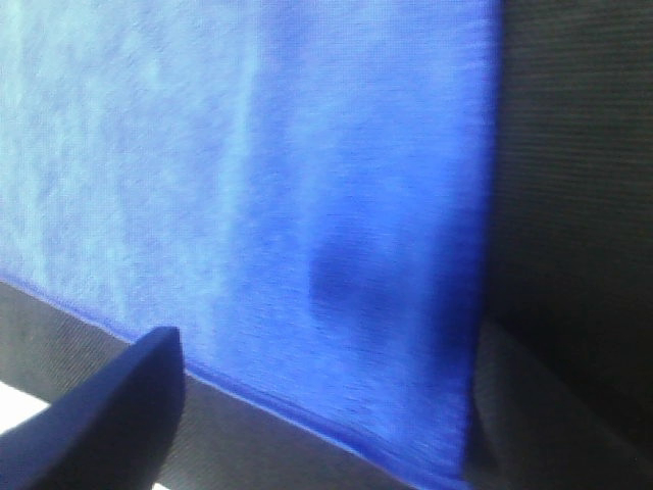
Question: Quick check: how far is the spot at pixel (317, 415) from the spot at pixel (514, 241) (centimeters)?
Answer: My estimate is 7.8 centimetres.

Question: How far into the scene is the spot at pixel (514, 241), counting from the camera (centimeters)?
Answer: Approximately 11.2 centimetres.

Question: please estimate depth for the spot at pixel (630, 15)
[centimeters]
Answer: The depth is 9.4 centimetres.

